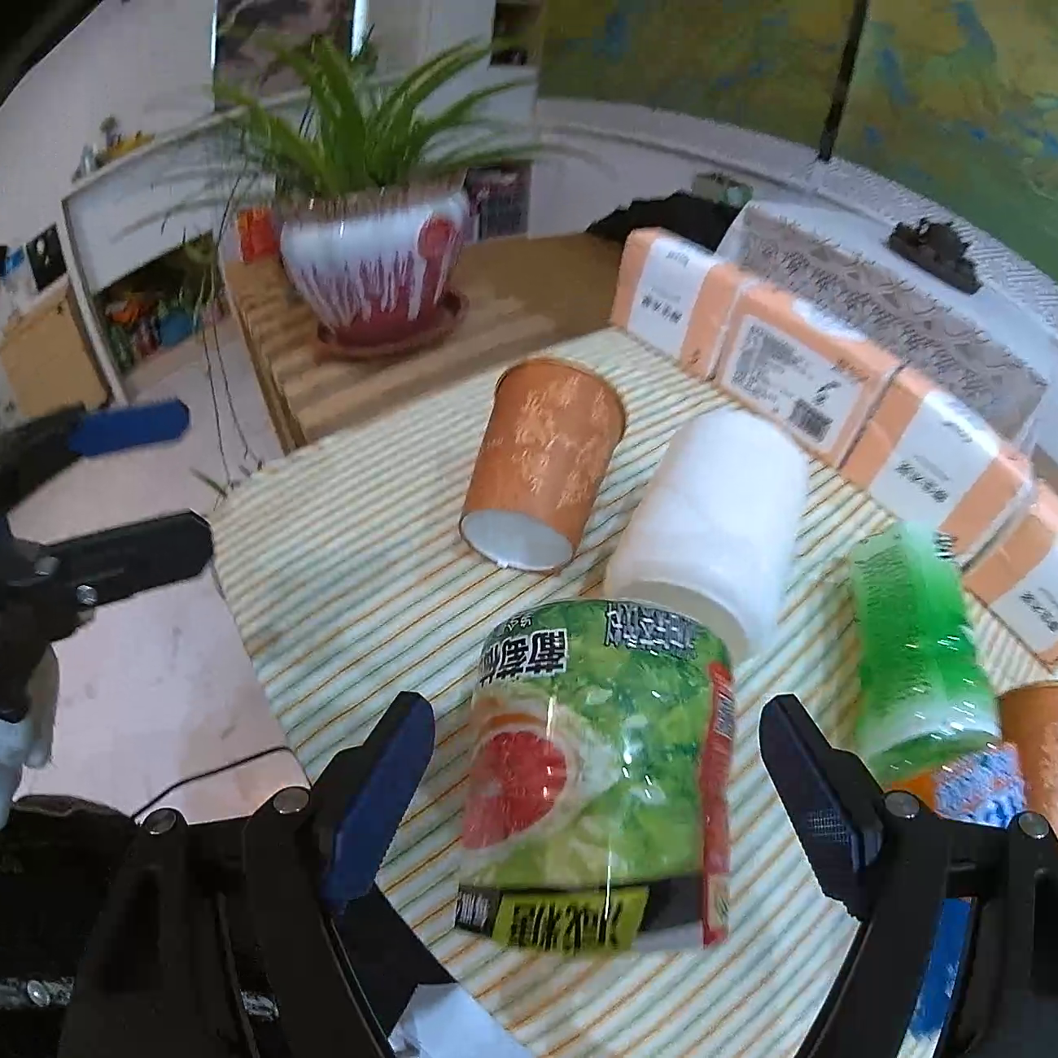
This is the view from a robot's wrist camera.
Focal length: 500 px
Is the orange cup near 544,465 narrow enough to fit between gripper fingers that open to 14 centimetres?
Yes.

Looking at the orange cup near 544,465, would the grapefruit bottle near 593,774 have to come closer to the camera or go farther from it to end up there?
farther

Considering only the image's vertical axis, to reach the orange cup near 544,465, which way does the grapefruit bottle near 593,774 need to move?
up

